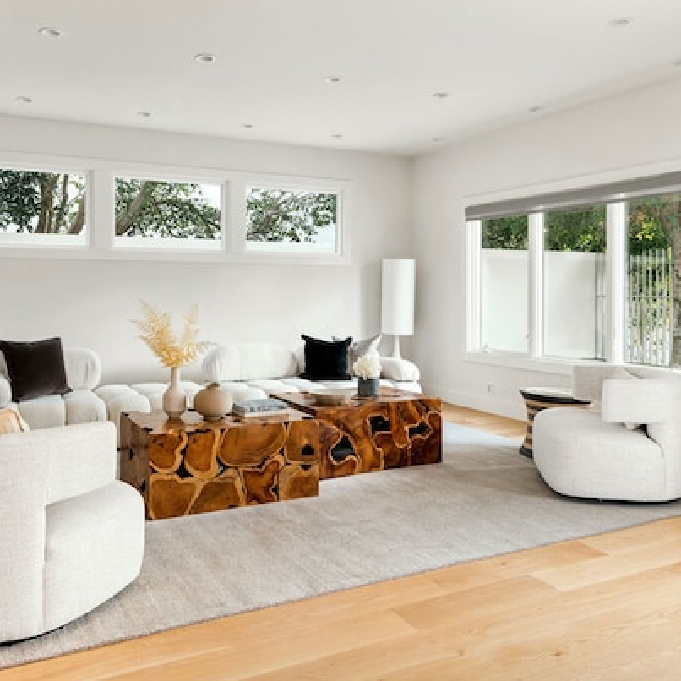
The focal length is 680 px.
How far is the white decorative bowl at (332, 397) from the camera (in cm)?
467.6
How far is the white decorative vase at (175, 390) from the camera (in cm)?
385.2
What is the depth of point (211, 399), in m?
3.840
